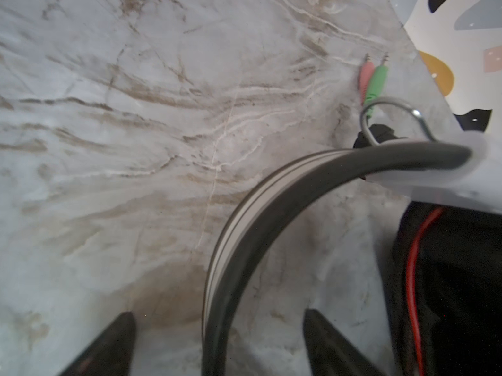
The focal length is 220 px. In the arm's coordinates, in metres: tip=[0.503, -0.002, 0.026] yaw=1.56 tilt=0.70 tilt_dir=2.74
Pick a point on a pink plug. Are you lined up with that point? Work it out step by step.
Pink plug: pixel (367, 68)
Where the gripper would land if lowered straight down: (208, 316)
Offset right in the image ≈ 0.126 m
Offset up in the image ≈ 0.156 m
Image right, in the arm's axes = (cos(yaw), sin(yaw)) = (cos(1.56), sin(1.56)) = (0.011, 1.000)
Image up, in the arm's axes = (-sin(yaw), cos(yaw)) = (-1.000, 0.011)
Move = offset right * image right + offset up * image up = 0.126 * (0.011, 1.000) + 0.156 * (-1.000, 0.011) = (-0.155, 0.128) m
New position = tip + move = (0.503, -0.002) + (-0.155, 0.128) = (0.348, 0.126) m
Length of the move = sqrt((-0.155)^2 + 0.128^2) = 0.201 m
Lined up (within 0.02 m)? 0.201 >= 0.02, so no
